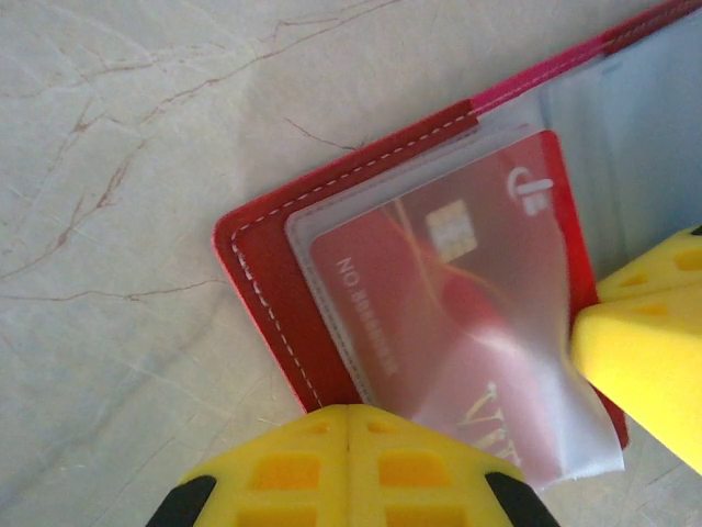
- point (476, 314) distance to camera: 0.091 m
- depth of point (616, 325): 0.087 m
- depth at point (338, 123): 0.086 m
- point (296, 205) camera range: 0.081 m
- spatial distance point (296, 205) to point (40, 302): 0.046 m
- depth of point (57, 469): 0.074 m
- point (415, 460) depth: 0.070 m
